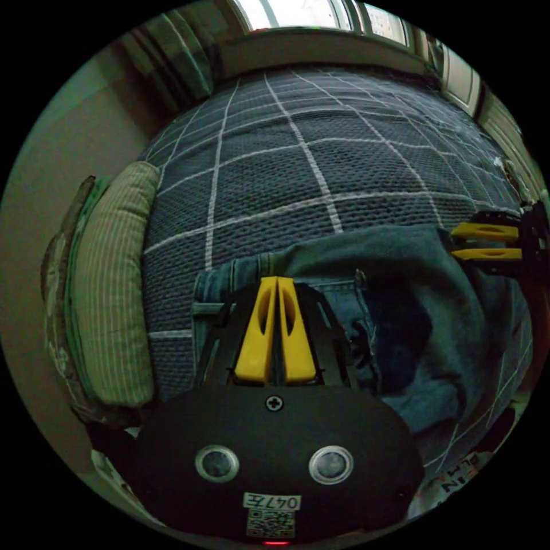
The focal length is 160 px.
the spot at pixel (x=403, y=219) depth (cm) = 18
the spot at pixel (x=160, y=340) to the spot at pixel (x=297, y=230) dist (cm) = 27
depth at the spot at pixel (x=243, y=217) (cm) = 23
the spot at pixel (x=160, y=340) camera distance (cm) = 21
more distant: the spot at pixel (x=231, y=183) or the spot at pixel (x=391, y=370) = spot at pixel (x=231, y=183)
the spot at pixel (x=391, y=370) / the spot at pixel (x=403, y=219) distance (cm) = 20
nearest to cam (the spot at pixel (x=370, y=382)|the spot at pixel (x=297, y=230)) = spot at pixel (x=370, y=382)
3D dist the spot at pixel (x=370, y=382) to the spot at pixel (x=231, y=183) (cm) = 36
